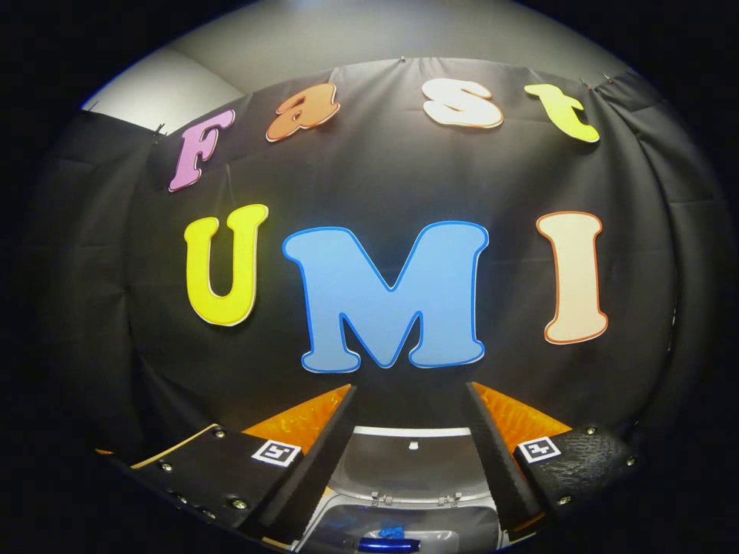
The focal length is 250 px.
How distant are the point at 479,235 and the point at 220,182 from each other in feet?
1.98

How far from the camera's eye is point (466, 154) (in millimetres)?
387

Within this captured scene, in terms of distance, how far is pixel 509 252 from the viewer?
1.225 ft

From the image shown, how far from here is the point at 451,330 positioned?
38.1cm

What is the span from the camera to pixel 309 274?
408 millimetres

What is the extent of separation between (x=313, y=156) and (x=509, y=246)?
1.402ft

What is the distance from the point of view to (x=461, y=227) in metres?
0.38

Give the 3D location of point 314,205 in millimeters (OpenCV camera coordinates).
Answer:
(-105, -148, 430)

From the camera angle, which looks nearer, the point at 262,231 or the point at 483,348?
the point at 483,348

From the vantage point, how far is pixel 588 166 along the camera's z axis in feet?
1.12

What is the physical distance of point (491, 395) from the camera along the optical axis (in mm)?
113

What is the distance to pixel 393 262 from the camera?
1.311ft

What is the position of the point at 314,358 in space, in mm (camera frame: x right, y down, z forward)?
(-104, 163, 416)

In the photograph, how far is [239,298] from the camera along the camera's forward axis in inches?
18.04

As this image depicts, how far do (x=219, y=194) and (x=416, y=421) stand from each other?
2.330ft

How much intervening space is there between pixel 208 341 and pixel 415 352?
47.9cm

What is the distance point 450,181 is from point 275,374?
0.54m

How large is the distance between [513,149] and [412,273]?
1.174 feet

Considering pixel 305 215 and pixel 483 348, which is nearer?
pixel 483 348

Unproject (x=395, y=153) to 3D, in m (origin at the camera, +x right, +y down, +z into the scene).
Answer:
(0.039, -0.263, 0.409)

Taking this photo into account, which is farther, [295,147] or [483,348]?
[295,147]
